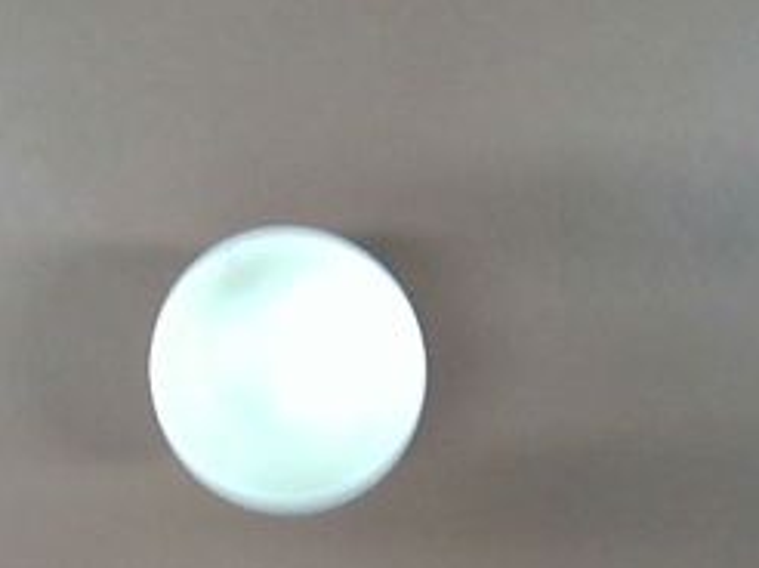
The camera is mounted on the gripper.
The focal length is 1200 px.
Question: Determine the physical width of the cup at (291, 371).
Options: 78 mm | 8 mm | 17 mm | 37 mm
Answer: 78 mm

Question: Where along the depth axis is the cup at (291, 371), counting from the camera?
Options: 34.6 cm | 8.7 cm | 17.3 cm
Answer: 34.6 cm

